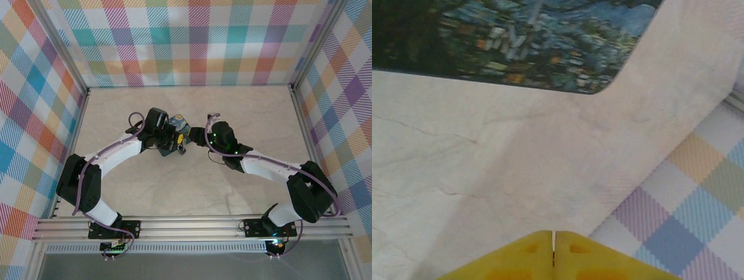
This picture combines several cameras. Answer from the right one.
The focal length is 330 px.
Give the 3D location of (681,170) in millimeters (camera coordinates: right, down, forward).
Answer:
(273, 67, 739)

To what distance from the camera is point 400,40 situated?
80mm

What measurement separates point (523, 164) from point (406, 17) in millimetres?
246

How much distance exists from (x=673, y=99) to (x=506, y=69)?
1.383 feet

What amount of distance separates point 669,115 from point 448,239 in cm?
37.6

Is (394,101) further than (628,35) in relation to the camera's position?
Yes

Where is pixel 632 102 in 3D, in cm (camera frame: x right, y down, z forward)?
(8.9, -4.5, 39.5)

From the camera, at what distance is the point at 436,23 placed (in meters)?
0.083

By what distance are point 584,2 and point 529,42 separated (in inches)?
0.99

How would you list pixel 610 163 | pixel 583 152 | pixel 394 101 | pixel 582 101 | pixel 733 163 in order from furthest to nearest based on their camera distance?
pixel 733 163, pixel 610 163, pixel 583 152, pixel 582 101, pixel 394 101

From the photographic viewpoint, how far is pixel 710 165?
72.7cm

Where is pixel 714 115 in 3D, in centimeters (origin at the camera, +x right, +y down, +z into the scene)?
(35.8, -5.5, 76.0)

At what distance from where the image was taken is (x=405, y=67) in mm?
85

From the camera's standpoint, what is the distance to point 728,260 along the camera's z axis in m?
0.653

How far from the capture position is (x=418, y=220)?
263 millimetres

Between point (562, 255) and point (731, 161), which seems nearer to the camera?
point (562, 255)

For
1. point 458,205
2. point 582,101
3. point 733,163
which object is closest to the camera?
point 458,205

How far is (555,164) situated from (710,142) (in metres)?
0.516

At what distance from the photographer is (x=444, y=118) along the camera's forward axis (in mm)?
211

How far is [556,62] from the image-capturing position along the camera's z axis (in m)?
0.127

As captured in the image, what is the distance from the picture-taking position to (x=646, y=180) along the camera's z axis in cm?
75.0

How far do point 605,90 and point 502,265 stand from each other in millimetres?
277

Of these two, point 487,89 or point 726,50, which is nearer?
point 487,89
